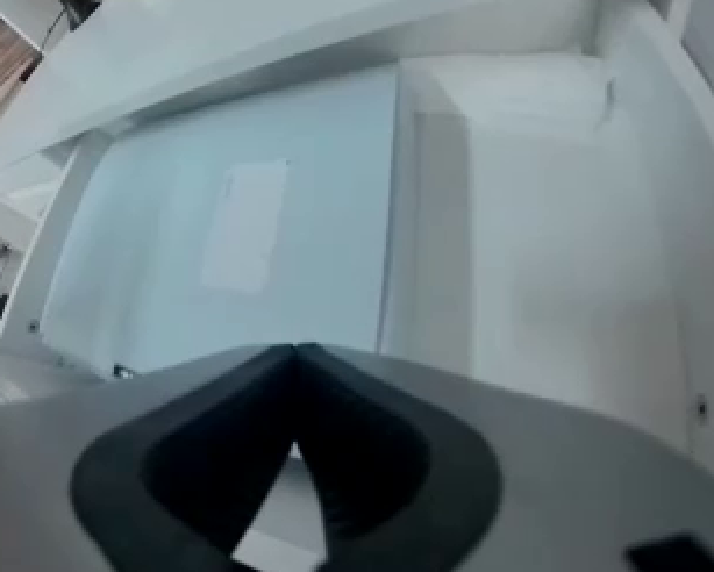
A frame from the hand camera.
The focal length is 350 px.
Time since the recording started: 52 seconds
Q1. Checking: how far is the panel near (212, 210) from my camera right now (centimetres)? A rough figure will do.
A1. Roughly 22cm.

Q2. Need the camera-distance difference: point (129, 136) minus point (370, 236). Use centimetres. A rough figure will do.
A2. The gap is 11cm.

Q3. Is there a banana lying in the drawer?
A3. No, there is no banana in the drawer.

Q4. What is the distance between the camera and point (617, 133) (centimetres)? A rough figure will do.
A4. Roughly 19cm from the viewpoint.

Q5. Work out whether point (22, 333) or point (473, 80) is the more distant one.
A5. It's point (22, 333).

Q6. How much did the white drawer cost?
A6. Can't tell from the photo.

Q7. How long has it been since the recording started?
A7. 52 seconds

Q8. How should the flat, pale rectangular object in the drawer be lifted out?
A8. Grip it gently by an edge.

